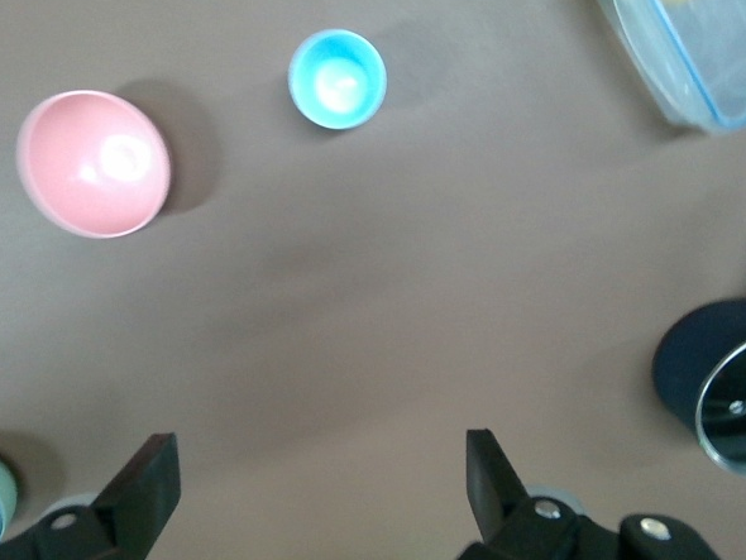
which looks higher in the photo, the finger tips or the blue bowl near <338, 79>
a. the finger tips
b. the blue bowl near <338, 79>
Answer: b
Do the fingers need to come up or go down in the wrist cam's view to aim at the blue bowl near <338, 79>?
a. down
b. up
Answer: b
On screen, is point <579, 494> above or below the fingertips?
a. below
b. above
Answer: a
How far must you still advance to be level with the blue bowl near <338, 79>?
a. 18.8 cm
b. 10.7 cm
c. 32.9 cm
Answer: c
